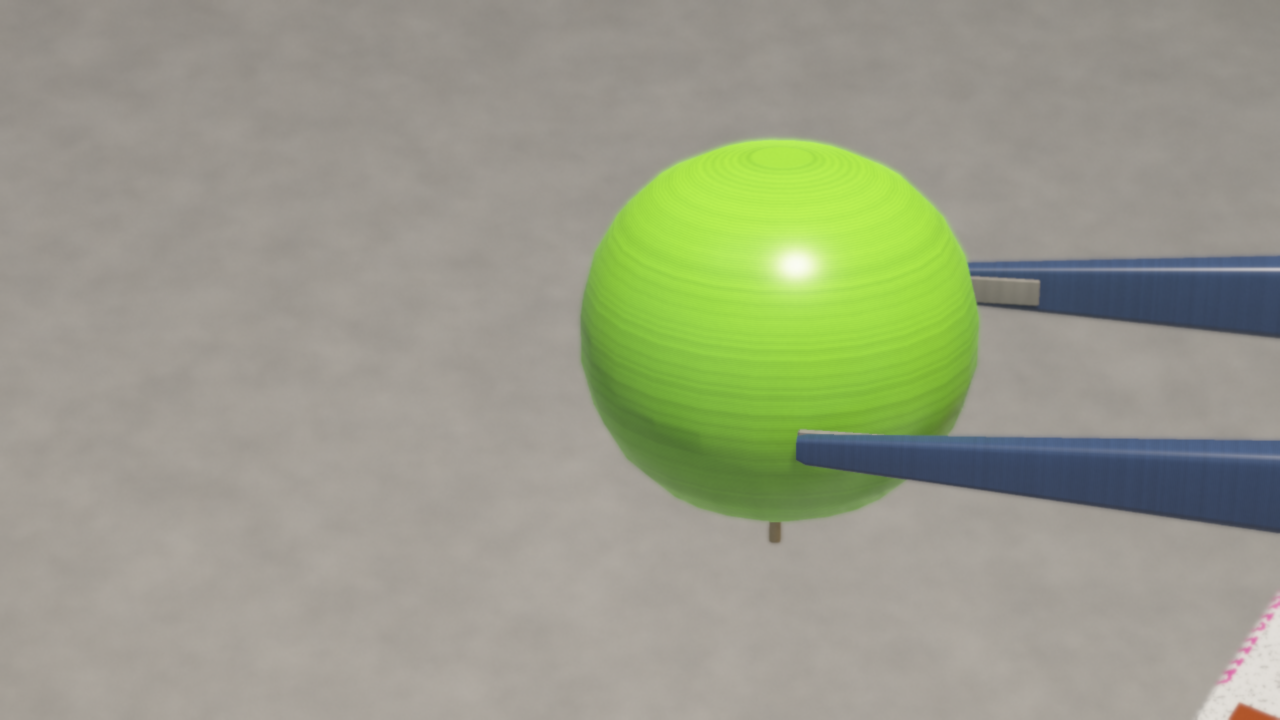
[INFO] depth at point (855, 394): 49 cm
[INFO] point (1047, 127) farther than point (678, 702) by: 71 cm
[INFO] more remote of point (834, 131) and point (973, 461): point (834, 131)
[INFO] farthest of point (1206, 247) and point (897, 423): point (1206, 247)
